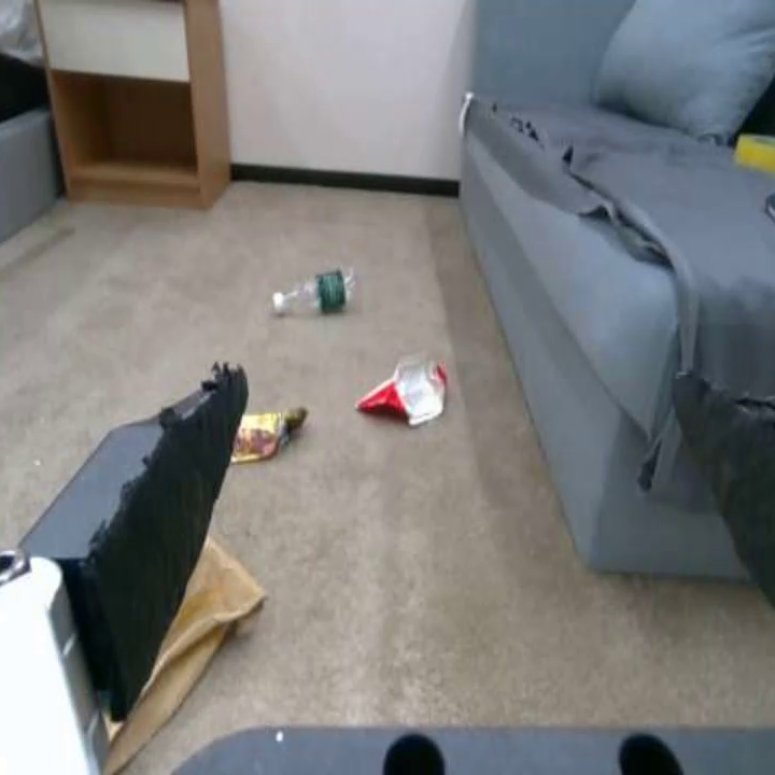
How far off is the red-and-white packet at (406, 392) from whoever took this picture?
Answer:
850 millimetres
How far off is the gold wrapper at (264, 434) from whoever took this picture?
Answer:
769 millimetres
